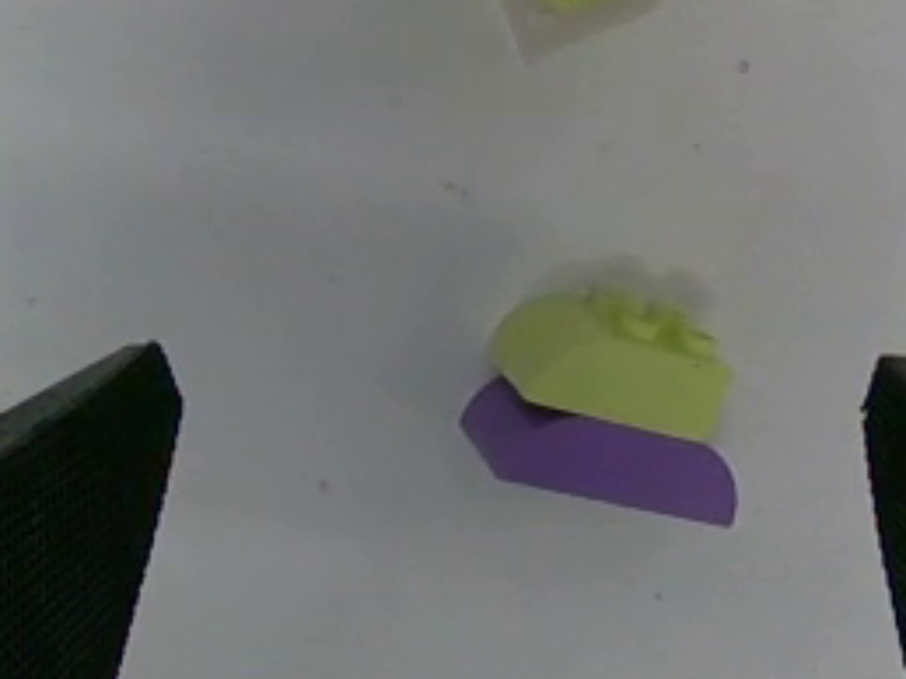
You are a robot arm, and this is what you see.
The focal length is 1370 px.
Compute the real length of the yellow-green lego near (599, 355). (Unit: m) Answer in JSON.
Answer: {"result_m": 0.056}
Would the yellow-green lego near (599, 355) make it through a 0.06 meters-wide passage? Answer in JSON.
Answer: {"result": true}
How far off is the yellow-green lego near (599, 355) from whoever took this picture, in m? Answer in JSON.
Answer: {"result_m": 0.306}
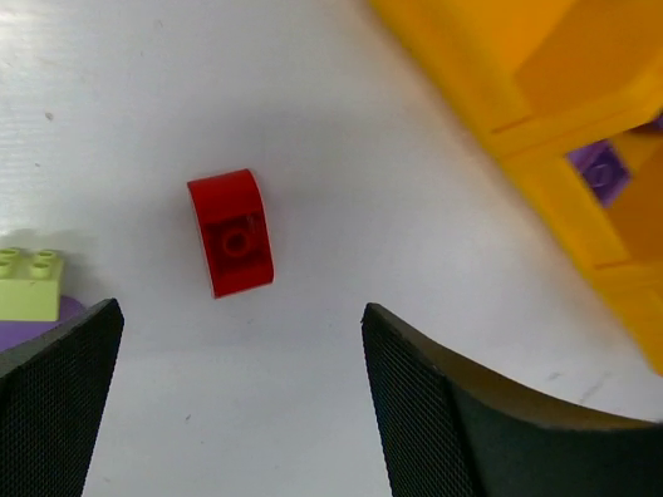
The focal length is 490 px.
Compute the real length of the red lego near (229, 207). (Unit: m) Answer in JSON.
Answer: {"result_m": 0.059}
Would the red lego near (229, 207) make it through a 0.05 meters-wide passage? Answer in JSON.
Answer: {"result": true}
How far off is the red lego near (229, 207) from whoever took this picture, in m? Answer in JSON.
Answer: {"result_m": 0.233}
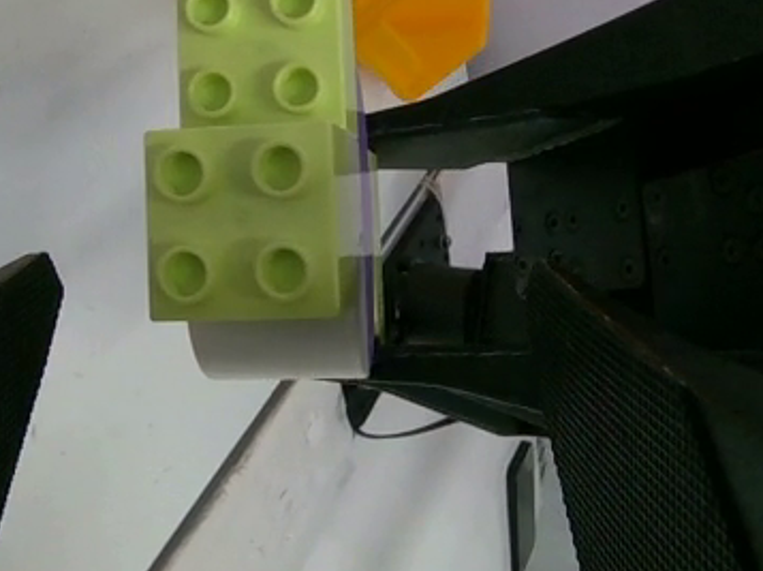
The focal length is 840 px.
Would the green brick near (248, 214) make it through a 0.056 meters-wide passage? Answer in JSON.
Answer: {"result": true}
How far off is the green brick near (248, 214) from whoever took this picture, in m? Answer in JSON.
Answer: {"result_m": 0.141}
